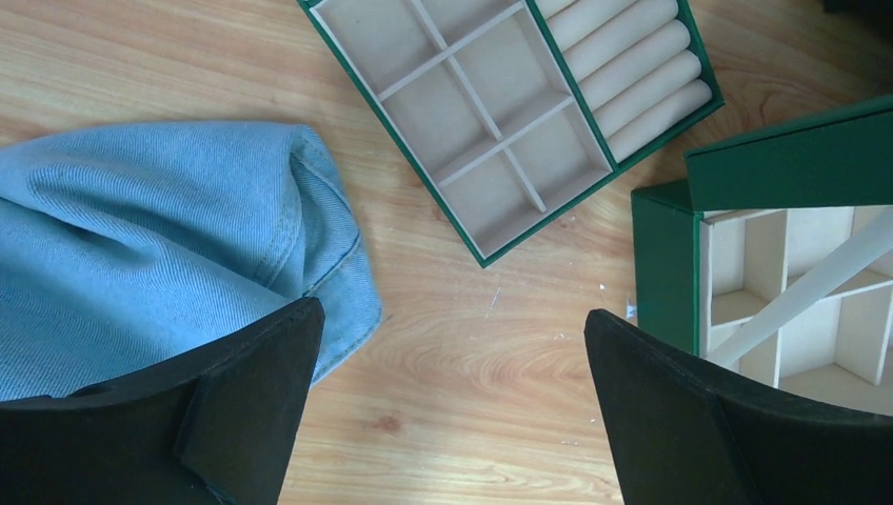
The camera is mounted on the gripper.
Query: Drag the denim cloth @ 178,225 horizontally toward the nearest side edge of the frame. Which of its sides is at the front, left or right?
[a] left
[b] right
Result: a
Query: Taking min over x of the image's centre point and the denim cloth @ 178,225, which would be picked, the object or the centre?
[a] the object
[b] the centre
Result: a
